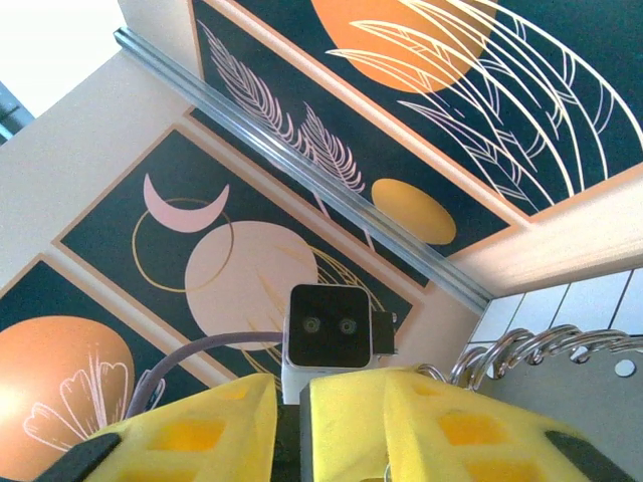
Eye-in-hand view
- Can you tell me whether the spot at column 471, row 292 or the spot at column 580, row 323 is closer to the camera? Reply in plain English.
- Between the spot at column 471, row 292 and the spot at column 580, row 323, the lens is nearest to the spot at column 580, row 323.
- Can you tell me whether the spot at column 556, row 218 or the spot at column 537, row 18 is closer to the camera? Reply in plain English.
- Between the spot at column 556, row 218 and the spot at column 537, row 18, the lens is nearest to the spot at column 537, row 18.
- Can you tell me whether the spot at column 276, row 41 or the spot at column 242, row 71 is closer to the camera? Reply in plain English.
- Between the spot at column 276, row 41 and the spot at column 242, row 71, the lens is nearest to the spot at column 276, row 41.
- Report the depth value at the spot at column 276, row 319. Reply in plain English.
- The spot at column 276, row 319 is at a depth of 29.7 inches.
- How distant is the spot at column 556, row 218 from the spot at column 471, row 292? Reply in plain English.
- A string stretched from the spot at column 471, row 292 to the spot at column 556, row 218 would measure 12.1 inches.
